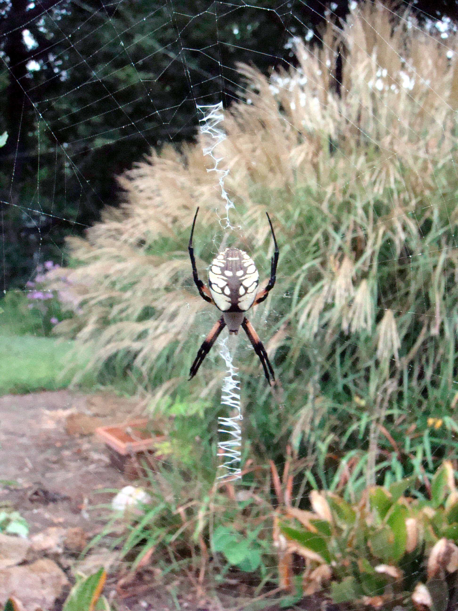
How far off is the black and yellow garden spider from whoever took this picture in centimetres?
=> 19.5 centimetres
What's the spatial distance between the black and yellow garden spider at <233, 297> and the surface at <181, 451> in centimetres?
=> 6.8 centimetres
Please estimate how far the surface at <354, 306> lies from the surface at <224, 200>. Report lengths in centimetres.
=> 6.8 centimetres
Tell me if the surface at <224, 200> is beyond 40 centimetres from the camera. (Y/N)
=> N
